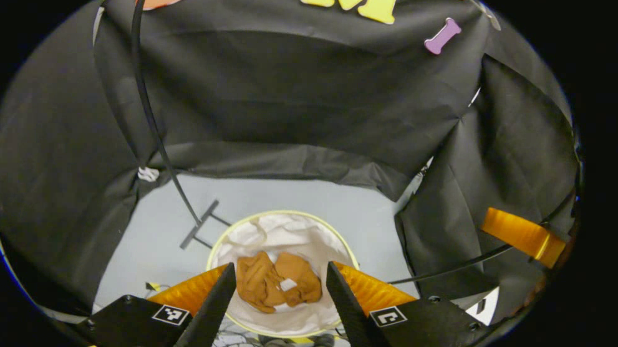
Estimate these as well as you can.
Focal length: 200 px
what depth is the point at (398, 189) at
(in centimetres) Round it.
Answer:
About 117 centimetres
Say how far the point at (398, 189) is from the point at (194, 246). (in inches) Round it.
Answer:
About 48 inches
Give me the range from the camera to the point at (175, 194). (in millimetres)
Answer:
About 968 millimetres
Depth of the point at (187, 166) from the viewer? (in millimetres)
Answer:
About 976 millimetres
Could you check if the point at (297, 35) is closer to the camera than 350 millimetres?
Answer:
No
